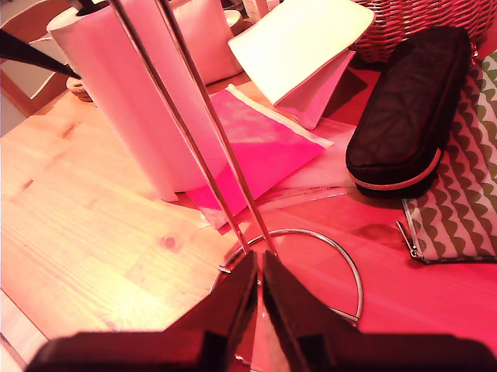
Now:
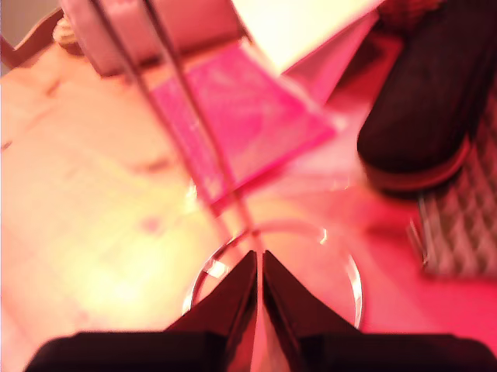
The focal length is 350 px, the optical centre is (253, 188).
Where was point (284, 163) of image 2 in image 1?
[285, 181]
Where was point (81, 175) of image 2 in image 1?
[102, 204]
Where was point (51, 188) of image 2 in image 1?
[74, 217]
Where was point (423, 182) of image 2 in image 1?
[403, 184]
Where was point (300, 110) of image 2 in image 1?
[295, 135]
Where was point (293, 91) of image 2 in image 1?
[287, 120]
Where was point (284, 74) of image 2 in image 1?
[276, 105]
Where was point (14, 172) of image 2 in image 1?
[37, 206]
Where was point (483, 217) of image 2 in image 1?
[456, 210]
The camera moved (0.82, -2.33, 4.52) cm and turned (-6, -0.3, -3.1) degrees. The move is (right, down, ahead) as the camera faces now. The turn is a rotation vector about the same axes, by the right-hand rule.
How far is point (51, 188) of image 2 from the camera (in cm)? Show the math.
Same point in image 1: (74, 217)
Lens distortion: small
With the camera's turn undone = (74, 217) rotated by (6, 0.3, 3.1) degrees = (76, 171)
Shift in x = 76 - 51 = 25 px
Pixels from centre = 76 - 253 = -177 px
Depth = (focal length * move right - pixels from centre * move ahead) / shift = (350 * 0.82 - (-177) * 4.52) / 25 = (287 - (-800.04)) / 25 = 1087.04 / 25 = 43.5 cm
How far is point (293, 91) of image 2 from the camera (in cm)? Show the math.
Same point in image 1: (287, 120)
Lens distortion: small
With the camera's turn undone = (287, 120) rotated by (6, 0.3, 3.1) degrees = (295, 83)
Shift in y = 83 - 91 = -8 px, too small to triangulate
Depth ≈ 41.9 cm
